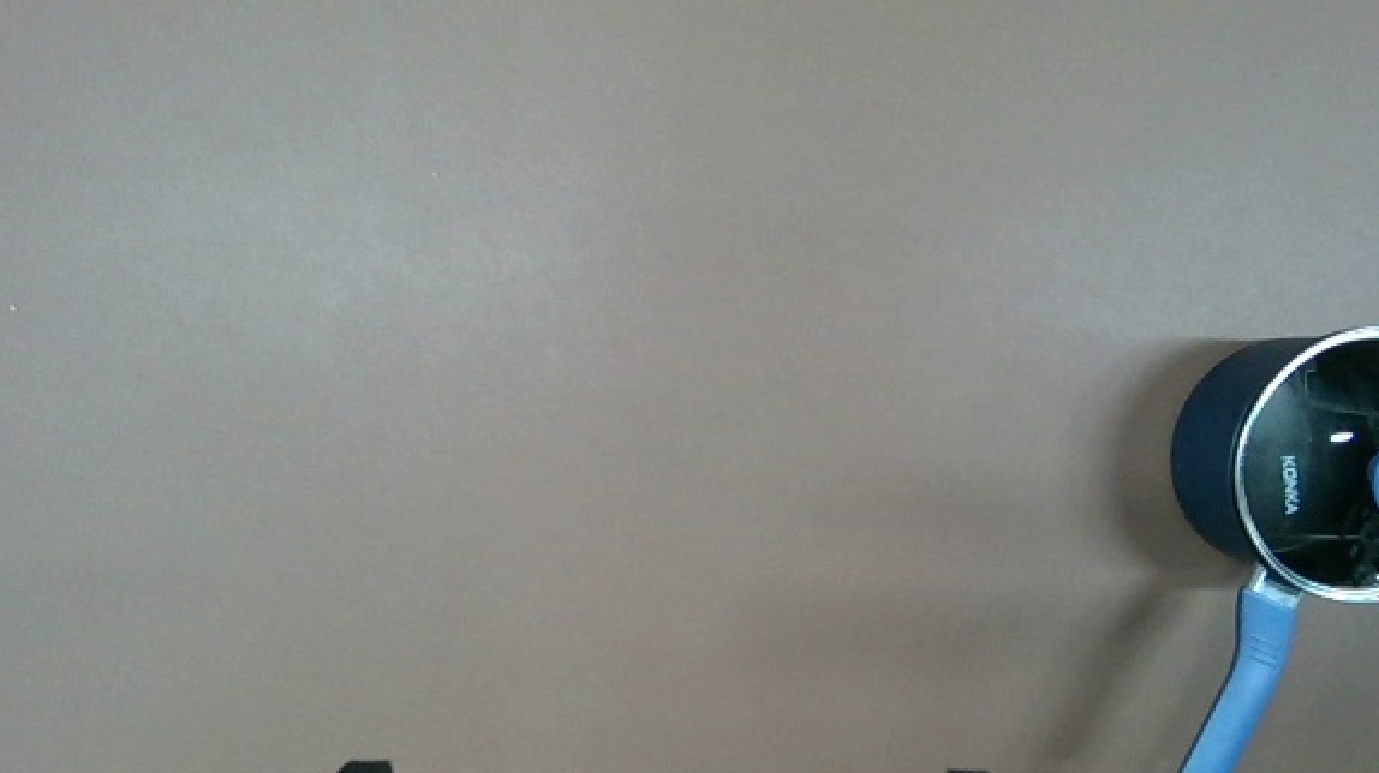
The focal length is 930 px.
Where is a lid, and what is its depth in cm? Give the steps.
Position in the image: (1358, 478)
Opposite edges: (1362, 330), (1362, 598)
Size in pixels = 598 - 330 = 268 px
Physical size ≈ 16.9 cm
Distance = focal length · physical size / size in pixels = 930 · 16.9 / 268 = 58.6 cm
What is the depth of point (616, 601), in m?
0.643
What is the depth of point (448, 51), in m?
0.593
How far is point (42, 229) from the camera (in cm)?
59.1
